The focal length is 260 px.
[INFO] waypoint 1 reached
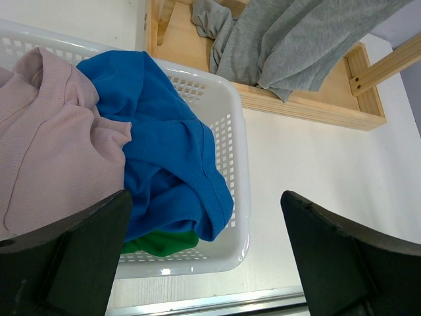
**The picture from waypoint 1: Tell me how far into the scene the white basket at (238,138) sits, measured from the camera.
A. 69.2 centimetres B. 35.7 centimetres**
B.

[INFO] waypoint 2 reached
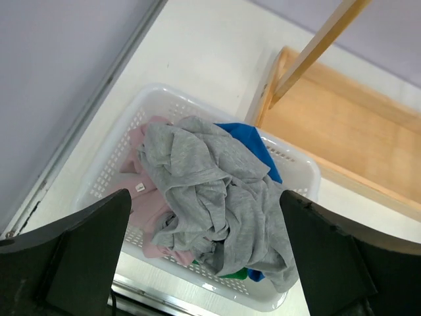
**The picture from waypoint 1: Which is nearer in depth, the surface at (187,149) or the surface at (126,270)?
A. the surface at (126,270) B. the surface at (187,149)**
A.

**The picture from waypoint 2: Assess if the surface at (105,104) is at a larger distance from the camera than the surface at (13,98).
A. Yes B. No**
A.

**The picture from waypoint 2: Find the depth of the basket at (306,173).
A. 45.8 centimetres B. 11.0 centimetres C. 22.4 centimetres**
A.

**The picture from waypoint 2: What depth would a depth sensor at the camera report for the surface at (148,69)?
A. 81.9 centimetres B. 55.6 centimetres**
B.

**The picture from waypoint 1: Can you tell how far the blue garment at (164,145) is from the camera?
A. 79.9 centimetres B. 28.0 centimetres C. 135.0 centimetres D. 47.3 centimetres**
B.

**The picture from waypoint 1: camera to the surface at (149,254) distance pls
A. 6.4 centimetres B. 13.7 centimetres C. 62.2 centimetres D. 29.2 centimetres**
D.

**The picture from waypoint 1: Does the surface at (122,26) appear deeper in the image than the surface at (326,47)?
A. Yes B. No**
A.

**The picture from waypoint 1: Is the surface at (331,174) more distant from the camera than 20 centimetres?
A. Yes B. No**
A.

